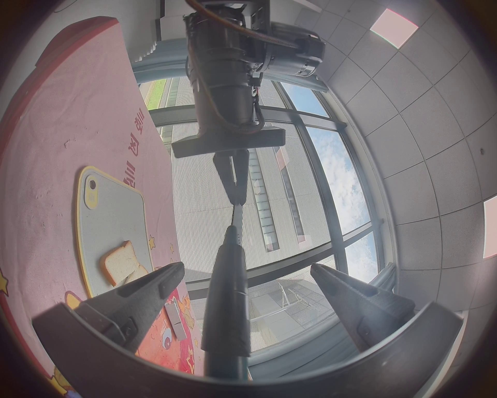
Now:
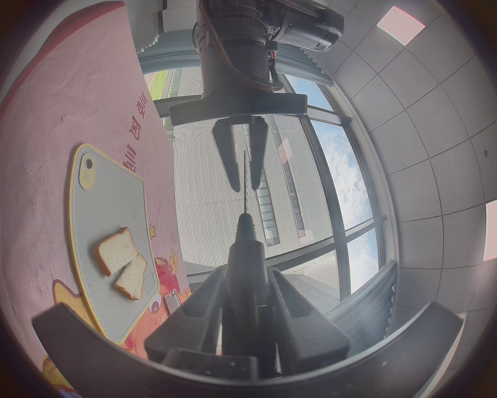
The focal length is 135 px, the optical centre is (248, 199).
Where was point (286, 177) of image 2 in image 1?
[283, 183]
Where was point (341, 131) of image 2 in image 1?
[337, 136]
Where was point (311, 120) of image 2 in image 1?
[307, 126]
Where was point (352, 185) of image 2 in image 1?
[350, 188]
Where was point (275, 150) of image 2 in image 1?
[272, 156]
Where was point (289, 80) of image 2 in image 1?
[284, 88]
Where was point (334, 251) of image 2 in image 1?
[332, 256]
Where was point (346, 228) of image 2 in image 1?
[345, 233]
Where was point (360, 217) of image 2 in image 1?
[360, 219]
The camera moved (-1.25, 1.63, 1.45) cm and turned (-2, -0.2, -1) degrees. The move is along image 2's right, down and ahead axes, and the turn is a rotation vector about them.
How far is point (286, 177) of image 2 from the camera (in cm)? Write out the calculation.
Same point in image 1: (283, 183)
Lens distortion: small
With the camera's turn undone = (283, 183) rotated by (2, 0.2, 1) degrees = (284, 179)
Parallax in x = 284 − 286 = -2 px, too small to triangulate
Depth by eye ≈ 118.8 cm
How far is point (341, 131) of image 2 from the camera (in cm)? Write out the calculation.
Same point in image 1: (337, 136)
Lens distortion: too large to triangulate
Depth by eye ≈ 154.4 cm
